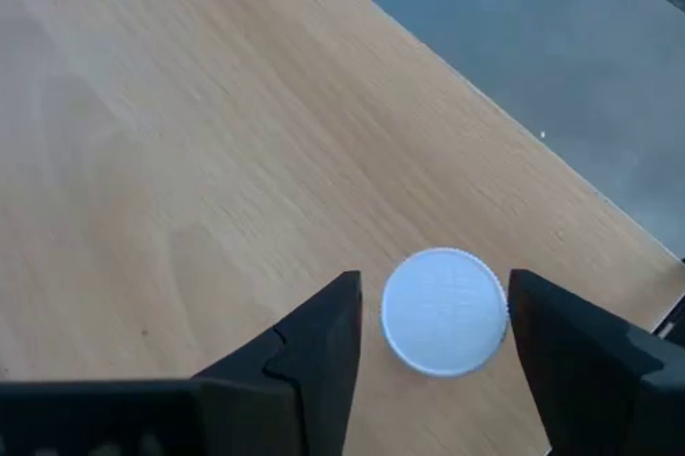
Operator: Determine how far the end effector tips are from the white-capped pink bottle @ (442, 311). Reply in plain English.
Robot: The gap between the jaw tips and the white-capped pink bottle @ (442, 311) is about 1.8 centimetres.
